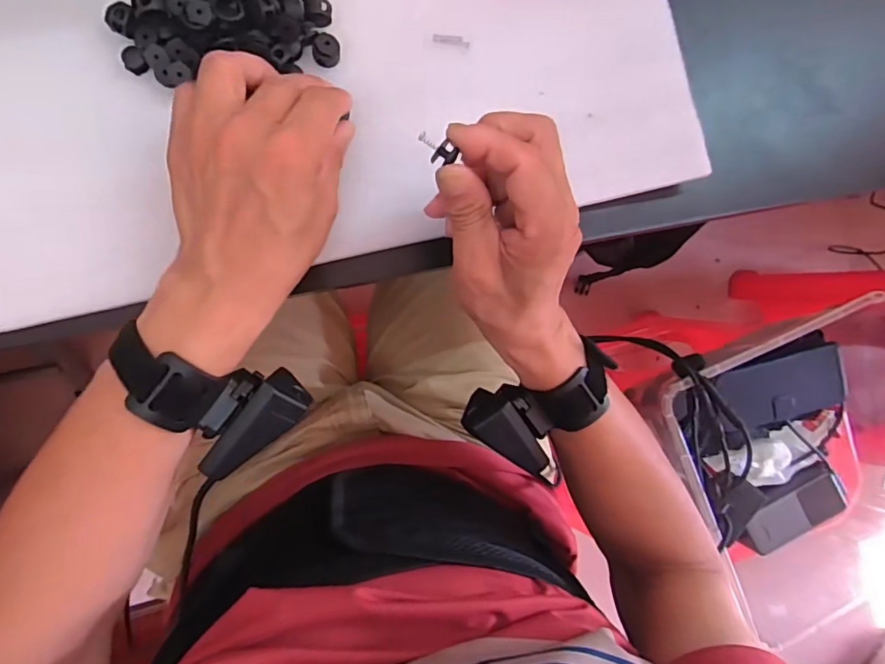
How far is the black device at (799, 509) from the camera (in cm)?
65.3
